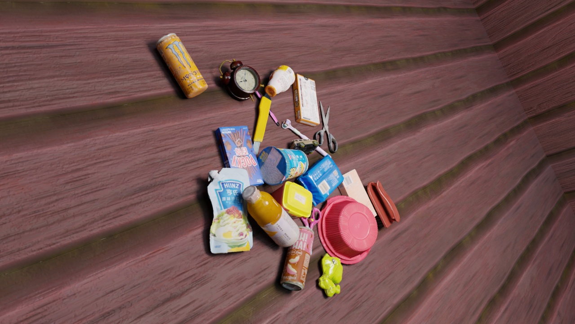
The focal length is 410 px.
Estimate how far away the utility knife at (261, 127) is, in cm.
109.7
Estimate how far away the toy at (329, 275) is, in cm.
107.4
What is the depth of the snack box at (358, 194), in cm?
124.0
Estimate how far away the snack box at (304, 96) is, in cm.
124.1
